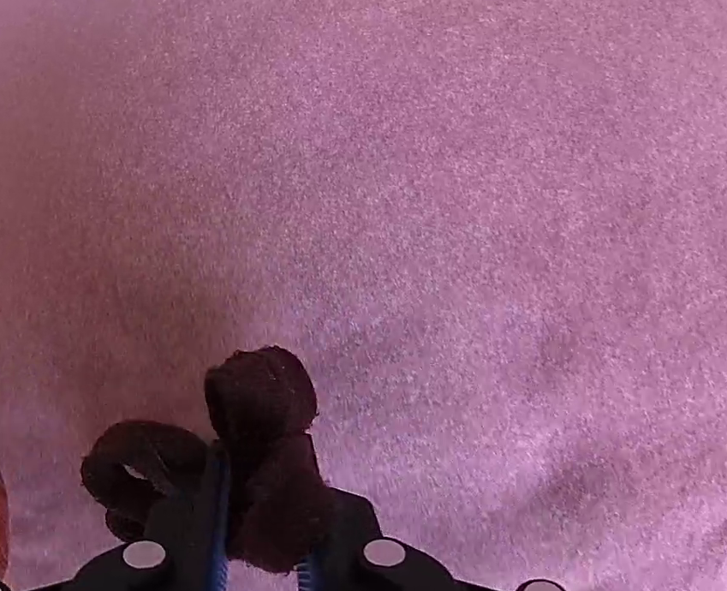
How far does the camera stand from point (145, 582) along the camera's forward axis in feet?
0.21

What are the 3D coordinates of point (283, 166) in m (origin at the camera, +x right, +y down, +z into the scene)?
(-0.023, -0.038, 0.152)

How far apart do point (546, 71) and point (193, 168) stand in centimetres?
11.5

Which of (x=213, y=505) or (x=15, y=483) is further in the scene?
(x=15, y=483)

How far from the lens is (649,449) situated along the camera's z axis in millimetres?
117

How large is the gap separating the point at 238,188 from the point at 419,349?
7.2 centimetres

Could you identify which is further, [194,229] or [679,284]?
[194,229]

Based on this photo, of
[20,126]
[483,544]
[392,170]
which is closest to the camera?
[483,544]

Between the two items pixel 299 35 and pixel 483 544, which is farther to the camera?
pixel 299 35

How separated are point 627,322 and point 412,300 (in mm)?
58

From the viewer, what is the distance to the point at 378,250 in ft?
0.46

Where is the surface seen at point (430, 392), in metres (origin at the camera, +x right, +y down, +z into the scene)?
(0.017, 0.024, 0.131)

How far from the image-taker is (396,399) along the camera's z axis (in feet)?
0.43

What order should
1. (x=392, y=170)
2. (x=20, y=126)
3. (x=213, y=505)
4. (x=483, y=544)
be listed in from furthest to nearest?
(x=20, y=126), (x=392, y=170), (x=483, y=544), (x=213, y=505)

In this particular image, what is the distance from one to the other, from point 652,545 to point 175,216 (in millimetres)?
168

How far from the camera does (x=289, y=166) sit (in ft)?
0.50

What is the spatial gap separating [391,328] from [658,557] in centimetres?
9.6

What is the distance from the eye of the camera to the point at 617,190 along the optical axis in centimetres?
13.2

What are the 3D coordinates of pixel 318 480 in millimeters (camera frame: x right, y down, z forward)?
(-8, 35, 94)

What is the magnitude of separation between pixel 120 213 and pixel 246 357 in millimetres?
84

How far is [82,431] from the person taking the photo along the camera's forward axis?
0.15m

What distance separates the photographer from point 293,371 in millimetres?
115

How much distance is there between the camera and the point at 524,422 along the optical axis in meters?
0.12
